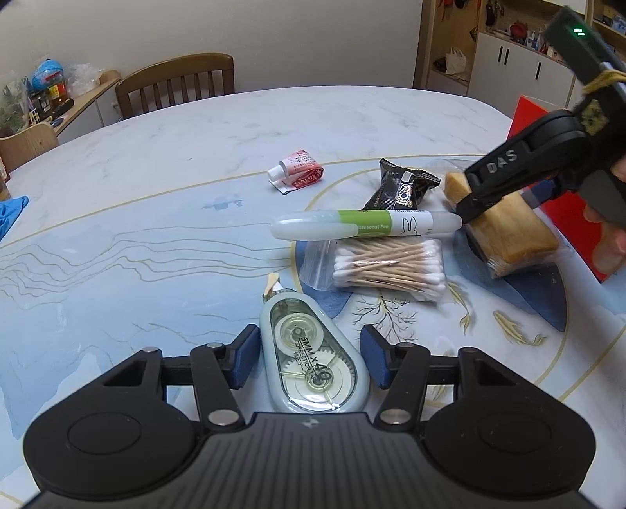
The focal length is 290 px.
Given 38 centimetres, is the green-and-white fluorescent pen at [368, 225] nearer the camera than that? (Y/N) Y
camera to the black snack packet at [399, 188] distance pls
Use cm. ~21.5 centimetres
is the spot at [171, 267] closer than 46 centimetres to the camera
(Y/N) Y
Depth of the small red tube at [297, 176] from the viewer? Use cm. ~25.6 centimetres
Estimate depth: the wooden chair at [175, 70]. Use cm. ~80.7 centimetres
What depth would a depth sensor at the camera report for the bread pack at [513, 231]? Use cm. ~17.7 centimetres
